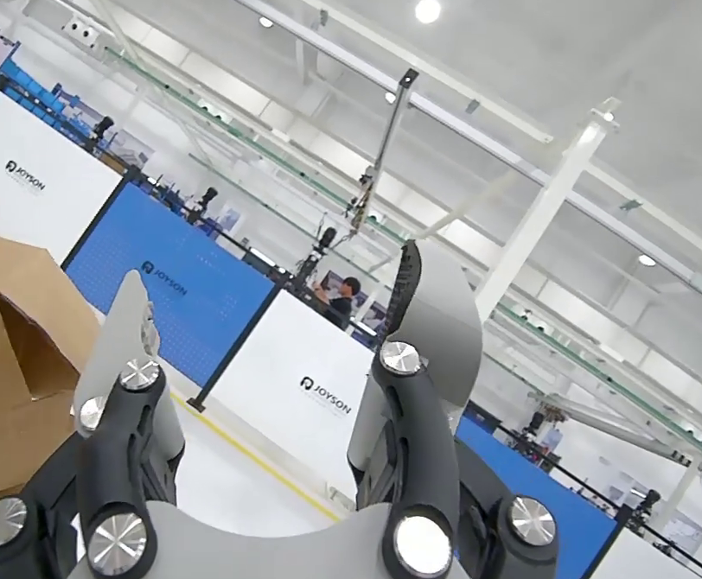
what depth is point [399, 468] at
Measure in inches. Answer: 3.2
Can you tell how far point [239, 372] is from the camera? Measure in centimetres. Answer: 270.0
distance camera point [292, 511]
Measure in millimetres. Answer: 2473
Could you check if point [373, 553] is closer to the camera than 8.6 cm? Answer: Yes
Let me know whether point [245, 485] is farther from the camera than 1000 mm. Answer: Yes
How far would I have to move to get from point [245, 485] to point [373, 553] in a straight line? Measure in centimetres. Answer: 259.5
